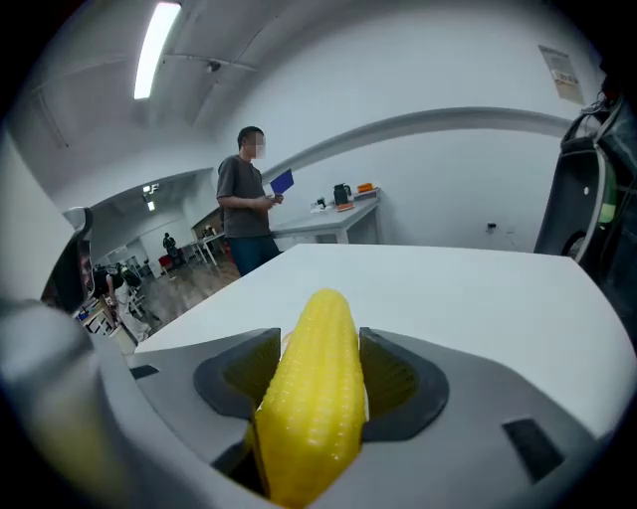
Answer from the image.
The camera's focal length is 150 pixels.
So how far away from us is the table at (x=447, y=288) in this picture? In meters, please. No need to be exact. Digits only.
0.2
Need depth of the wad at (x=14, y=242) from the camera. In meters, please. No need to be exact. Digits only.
not in view
